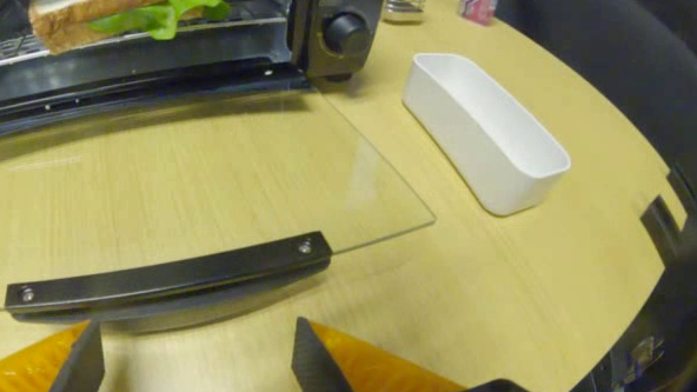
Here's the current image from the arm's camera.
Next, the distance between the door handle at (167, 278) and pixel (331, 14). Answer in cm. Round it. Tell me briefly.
From the door handle at (167, 278) to pixel (331, 14) it is 20 cm.
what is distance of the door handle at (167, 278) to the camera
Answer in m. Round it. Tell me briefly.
From the viewpoint of this photo, the door handle at (167, 278) is 0.12 m away.
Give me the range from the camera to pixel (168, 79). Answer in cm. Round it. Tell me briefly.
The distance from the camera to pixel (168, 79) is 20 cm.
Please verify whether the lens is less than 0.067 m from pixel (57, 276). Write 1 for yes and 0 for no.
0
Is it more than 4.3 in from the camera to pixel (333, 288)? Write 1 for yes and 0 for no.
1
